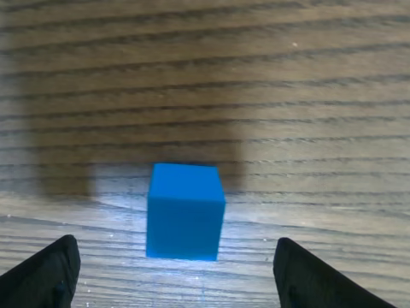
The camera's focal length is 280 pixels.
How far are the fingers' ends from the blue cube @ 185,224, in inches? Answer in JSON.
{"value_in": 0.4}

